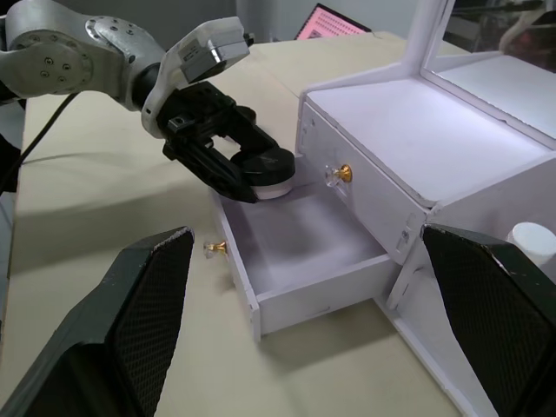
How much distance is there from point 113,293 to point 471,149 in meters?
0.245

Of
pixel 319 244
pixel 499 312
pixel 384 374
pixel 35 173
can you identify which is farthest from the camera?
pixel 35 173

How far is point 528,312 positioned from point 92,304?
0.079 metres

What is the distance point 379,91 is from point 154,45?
7.70 inches

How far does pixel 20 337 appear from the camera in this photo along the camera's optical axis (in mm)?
245

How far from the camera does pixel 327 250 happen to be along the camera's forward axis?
0.996ft

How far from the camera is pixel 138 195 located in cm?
36.1

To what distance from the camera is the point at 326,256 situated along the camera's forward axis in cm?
29.9

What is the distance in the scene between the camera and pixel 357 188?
250 millimetres

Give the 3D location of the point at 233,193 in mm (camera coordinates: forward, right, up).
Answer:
(263, -34, 9)

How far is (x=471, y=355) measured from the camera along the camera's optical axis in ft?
0.263

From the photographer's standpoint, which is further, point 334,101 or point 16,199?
point 16,199

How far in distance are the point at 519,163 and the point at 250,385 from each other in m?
0.233

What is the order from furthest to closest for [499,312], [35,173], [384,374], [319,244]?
[35,173], [319,244], [384,374], [499,312]

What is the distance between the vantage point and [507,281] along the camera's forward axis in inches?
2.65

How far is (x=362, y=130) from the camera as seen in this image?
24.9cm

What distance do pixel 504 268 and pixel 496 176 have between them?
0.163m

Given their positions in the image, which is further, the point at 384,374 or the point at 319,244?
the point at 319,244

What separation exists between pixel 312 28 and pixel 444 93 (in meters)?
1.079

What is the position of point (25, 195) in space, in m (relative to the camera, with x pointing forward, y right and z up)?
(0.353, -0.263, 0.010)

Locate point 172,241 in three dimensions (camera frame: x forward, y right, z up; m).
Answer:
(0.088, -0.027, -0.009)

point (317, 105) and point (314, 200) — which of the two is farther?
point (314, 200)

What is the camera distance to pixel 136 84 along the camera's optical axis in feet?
0.900
